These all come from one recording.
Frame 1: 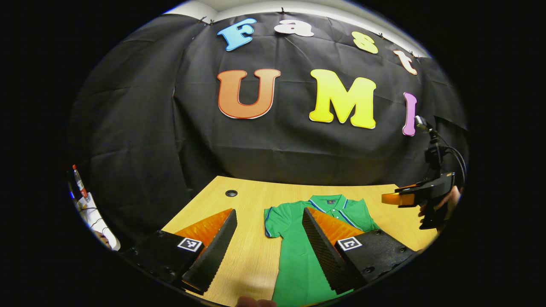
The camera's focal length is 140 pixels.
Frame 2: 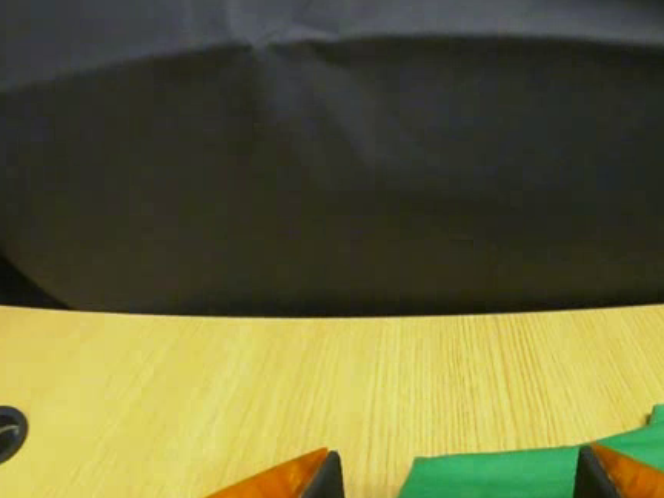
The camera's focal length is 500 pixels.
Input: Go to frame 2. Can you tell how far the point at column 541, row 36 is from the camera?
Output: Around 0.204 m
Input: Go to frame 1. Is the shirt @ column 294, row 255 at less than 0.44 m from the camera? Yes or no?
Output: Yes
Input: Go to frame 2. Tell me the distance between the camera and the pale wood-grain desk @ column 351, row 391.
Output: Around 0.227 m
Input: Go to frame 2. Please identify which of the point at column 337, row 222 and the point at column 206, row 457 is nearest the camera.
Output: The point at column 206, row 457
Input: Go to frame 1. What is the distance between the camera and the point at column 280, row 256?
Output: Around 0.249 m
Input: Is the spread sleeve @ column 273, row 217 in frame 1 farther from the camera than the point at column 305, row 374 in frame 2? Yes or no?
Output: Yes
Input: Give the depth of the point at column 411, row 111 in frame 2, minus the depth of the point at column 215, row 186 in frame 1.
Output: -0.342 m
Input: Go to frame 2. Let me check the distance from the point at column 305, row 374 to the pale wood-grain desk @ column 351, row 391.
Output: Around 0.028 m
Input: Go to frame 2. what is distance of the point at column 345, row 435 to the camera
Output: Around 0.201 m
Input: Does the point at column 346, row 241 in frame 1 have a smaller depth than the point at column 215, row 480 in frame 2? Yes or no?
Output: Yes
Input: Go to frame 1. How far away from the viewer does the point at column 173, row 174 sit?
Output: Around 0.581 m
